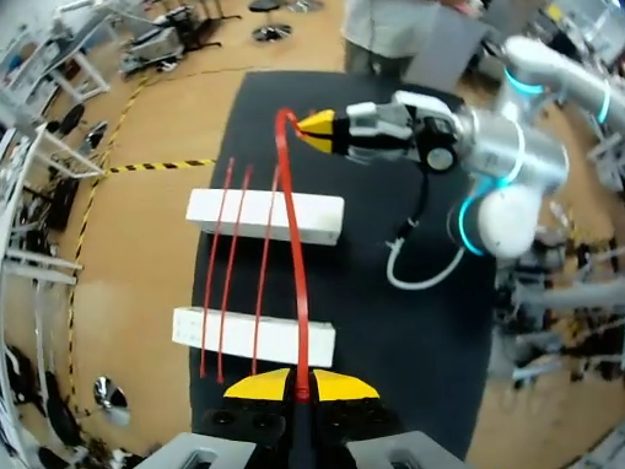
1. is the spot at pixel <242, 69> further away than 85 cm from cam
Return a boolean.
True
2. Is the gap between the camera and the spot at pixel <410, 383> smaller than 30 cm? Return a boolean.
False
3. Along the viewing direction, how far away is the spot at pixel <441, 131>?
Approximately 24.9 cm.
4. What's the camera depth reading for the spot at pixel <120, 77>?
Approximately 184.3 cm.
5. I want to know how far the spot at pixel <458, 403> is from the camera.
Approximately 43.5 cm.
